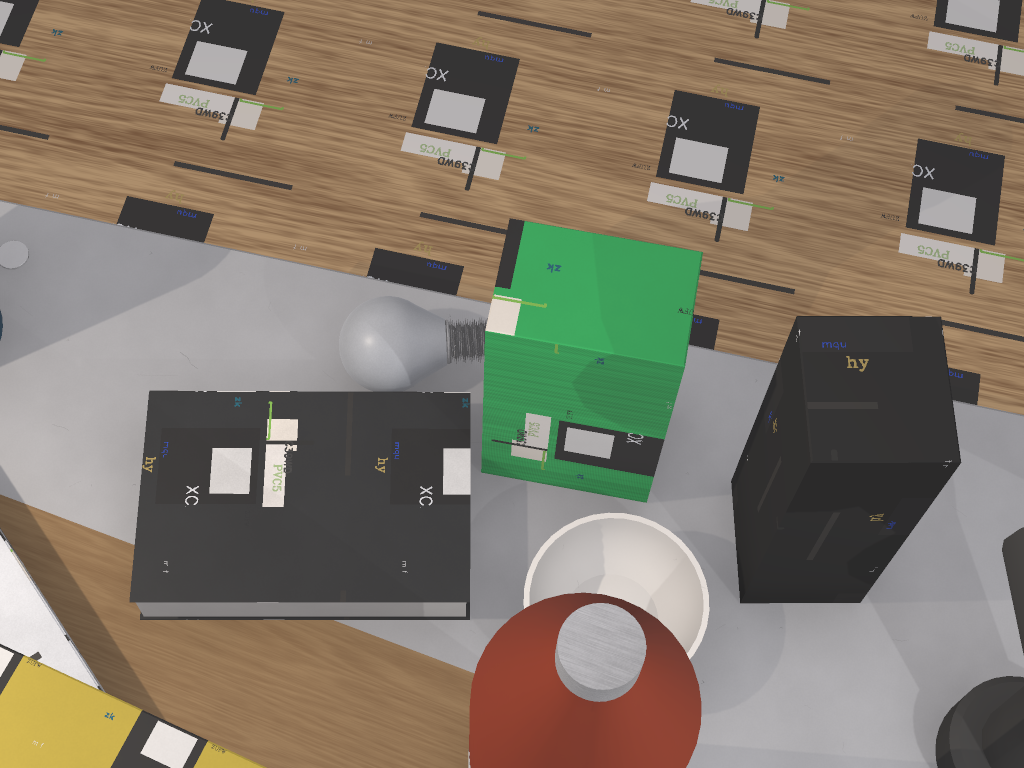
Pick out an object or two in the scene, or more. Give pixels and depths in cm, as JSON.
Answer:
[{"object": "book", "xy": [304, 506], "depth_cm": 87.0}, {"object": "bulb", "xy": [403, 343], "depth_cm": 89.1}]

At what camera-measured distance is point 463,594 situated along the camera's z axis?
0.852m

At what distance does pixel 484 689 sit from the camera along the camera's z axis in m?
0.617

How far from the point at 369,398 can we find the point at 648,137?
0.971m

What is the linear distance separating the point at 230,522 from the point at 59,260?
211 millimetres

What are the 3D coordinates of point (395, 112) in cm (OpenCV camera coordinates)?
(-12.7, -29.7, 180.4)

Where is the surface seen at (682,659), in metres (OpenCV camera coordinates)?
(0.065, 0.104, 0.625)

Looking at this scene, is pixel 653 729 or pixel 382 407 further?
pixel 382 407

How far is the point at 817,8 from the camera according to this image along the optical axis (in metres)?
1.880

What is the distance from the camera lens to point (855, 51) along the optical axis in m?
1.856

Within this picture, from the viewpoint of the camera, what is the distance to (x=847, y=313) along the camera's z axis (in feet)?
5.624

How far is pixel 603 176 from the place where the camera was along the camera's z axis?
177.7cm

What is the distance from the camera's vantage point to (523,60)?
1.838m

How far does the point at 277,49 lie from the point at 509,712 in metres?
1.356

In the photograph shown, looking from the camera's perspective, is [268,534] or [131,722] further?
[268,534]

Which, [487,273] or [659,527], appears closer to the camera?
[659,527]

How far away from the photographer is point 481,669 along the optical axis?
62.5cm

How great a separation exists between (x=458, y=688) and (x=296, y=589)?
99mm
